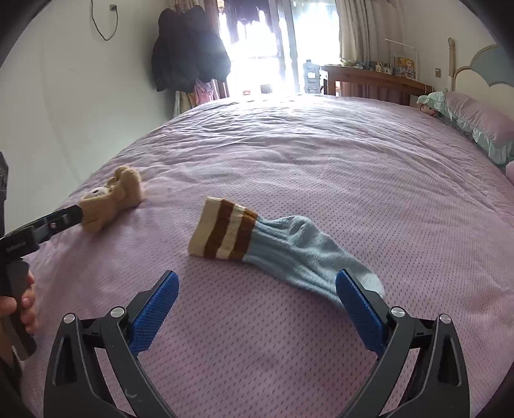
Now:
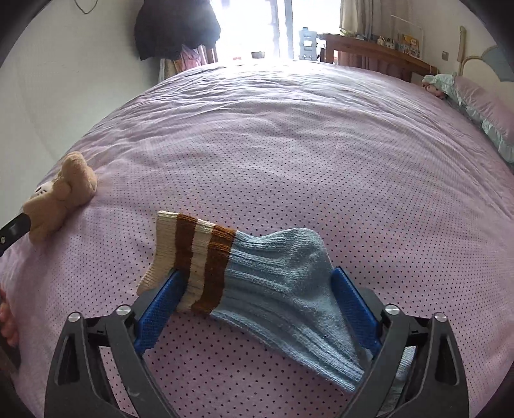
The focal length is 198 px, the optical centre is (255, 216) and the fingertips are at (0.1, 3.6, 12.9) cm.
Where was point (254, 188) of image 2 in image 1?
[267, 194]
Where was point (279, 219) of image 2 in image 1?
[283, 209]
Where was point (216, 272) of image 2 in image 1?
[246, 233]
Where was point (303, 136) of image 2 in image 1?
[301, 162]
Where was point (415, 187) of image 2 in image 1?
[385, 190]
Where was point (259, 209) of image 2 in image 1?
[270, 205]
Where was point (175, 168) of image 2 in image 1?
[211, 183]
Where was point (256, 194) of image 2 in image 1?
[268, 197]
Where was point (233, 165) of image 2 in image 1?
[252, 181]
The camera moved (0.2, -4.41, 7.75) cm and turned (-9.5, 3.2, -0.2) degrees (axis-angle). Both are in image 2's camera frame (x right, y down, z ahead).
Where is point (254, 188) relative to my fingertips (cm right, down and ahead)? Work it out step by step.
Match in image 1: (267, 194)
Lens distortion: small
Corrected for the turn = (267, 194) rotated by (9.5, -3.2, 0.2) degrees = (256, 160)
Disparity in y = 160 − 188 = -28 px
Pixels from centre = 160 − 216 = -56 px
Depth = (focal length × move down − pixels from centre × move ahead) ÷ disparity = (198 × (-4.41) − (-56) × 7.75) ÷ (-28) = (-873.18 − (-434)) ÷ (-28) = -439.18 ÷ (-28) = 15.7 cm
Right of the camera = (x − centre x) × depth ÷ focal length = (254 − 255) × 15.7 ÷ 198 = -0.1 cm
Down from the camera = (y − centre y) × depth ÷ focal length = (188 − 216) × 15.7 ÷ 198 = -2.2 cm
Offset = (right, down, depth) − fingertips = (-0.1, -2.2, 15.7) − (0.1, 3.6, 12.9) = (-0.2, -5.8, 2.8) cm
Would the fingertips close on that exact spot? no
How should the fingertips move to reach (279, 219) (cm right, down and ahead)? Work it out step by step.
Match in image 1: (283, 209)
Lens distortion: small
Corrected for the turn = (283, 209) rotated by (9.5, -3.2, 0.2) degrees = (272, 176)
Disparity in y = 176 − 219 = -43 px
Pixels from centre = 176 − 216 = -40 px
Depth = (focal length × move down − pixels from centre × move ahead) ÷ disparity = (198 × (-4.41) − (-40) × 7.75) ÷ (-43) = (-873.18 − (-310)) ÷ (-43) = -563.18 ÷ (-43) = 13.1 cm
Right of the camera = (x − centre x) × depth ÷ focal length = (279 − 255) × 13.1 ÷ 198 = 1.6 cm
Down from the camera = (y − centre y) × depth ÷ focal length = (219 − 216) × 13.1 ÷ 198 = 0.2 cm
Offset = (right, down, depth) − fingertips = (1.6, 0.2, 13.1) − (0.1, 3.6, 12.9) = (1.5, -3.4, 0.2) cm
Would the fingertips close on that exact spot? no
